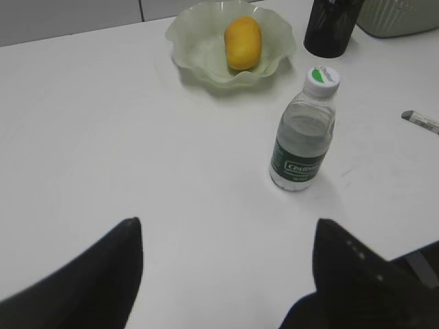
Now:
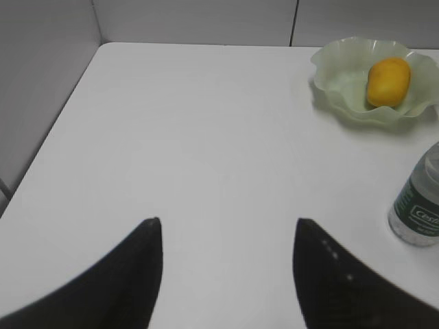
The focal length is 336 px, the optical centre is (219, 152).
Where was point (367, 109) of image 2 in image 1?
[231, 74]
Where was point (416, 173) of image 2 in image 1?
[280, 133]
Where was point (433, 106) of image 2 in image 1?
[287, 57]
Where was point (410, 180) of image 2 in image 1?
[277, 141]
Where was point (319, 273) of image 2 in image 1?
on the gripper
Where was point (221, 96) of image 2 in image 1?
[83, 94]
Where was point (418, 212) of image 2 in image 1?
[290, 166]
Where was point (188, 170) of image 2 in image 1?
[68, 189]
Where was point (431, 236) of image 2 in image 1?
[305, 181]
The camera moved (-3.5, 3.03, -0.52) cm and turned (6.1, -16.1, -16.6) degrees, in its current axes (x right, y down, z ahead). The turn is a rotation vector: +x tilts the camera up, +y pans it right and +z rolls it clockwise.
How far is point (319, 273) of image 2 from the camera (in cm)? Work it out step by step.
In image 1: it moves with the camera, so can't triangulate
Depth by eye ≈ 9.2 cm
